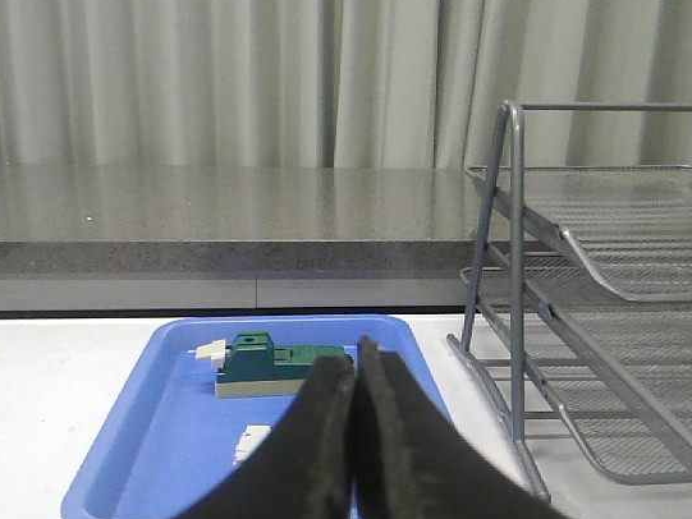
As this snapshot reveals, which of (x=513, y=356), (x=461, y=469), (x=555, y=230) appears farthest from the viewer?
(x=513, y=356)

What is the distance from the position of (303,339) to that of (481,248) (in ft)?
0.69

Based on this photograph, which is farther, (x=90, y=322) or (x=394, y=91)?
(x=394, y=91)

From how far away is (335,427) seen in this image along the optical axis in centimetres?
9.1

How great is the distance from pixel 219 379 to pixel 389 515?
20.08 inches

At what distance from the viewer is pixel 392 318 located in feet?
2.22

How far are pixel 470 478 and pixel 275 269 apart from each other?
0.68 meters

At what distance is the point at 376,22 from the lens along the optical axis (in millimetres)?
1165

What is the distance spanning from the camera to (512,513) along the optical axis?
67mm

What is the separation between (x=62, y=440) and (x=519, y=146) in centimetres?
42.3

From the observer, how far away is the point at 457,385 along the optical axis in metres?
0.60

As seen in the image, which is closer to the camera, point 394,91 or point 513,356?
point 513,356

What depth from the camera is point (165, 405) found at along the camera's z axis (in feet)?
1.80

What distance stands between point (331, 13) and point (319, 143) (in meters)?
0.24

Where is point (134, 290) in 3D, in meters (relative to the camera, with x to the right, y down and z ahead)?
(-0.248, 0.037, 0.744)

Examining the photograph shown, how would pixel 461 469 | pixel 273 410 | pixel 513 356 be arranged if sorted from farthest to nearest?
pixel 273 410 → pixel 513 356 → pixel 461 469

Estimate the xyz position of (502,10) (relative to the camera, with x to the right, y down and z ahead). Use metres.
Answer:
(0.296, -0.472, 1.185)

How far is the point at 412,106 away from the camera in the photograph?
1.21m

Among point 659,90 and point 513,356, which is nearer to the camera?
point 513,356

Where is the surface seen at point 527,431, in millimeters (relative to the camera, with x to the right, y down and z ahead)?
(152, 144, 528)

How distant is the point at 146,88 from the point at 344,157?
0.39m

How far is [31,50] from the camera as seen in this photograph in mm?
1146

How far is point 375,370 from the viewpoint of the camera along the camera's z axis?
0.11 m
